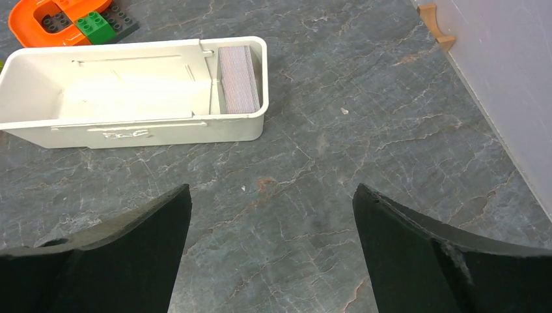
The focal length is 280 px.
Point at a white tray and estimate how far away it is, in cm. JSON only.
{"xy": [125, 94], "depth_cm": 33.8}
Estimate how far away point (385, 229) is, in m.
0.106
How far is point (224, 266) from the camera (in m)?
0.262
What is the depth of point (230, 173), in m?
0.298
